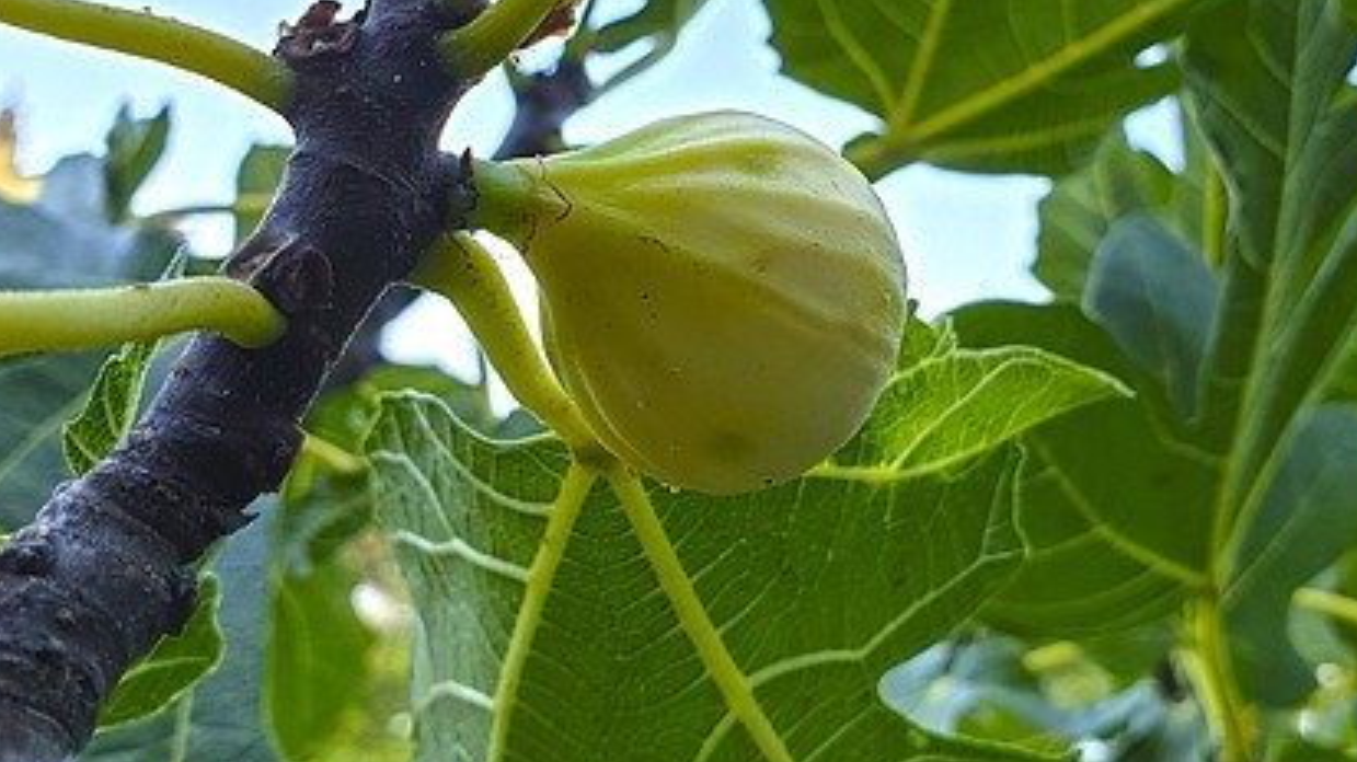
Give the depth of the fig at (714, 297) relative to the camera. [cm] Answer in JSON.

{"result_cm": 45.8}

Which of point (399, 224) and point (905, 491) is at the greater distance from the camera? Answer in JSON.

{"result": "point (905, 491)"}

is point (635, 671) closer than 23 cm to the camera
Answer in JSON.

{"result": false}

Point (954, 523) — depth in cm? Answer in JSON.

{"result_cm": 56.5}

